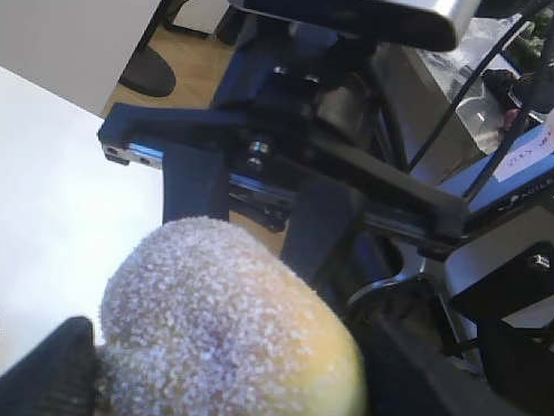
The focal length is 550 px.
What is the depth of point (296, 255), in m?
0.185
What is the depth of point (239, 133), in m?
0.201
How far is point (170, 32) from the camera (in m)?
2.847
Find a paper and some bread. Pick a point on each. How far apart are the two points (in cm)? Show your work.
Paper: pixel (548, 140), depth ~ 38.8 cm
Bread: pixel (233, 390), depth ~ 9.7 cm
Offset across the image ~ 24.2 cm
Depth offset = 38.8 - 9.7 = 29.1 cm
Straight-line distance = sqrt(offset across the image**2 + depth offset**2) = sqrt(24.2**2 + 29.1**2) = 37.8 cm
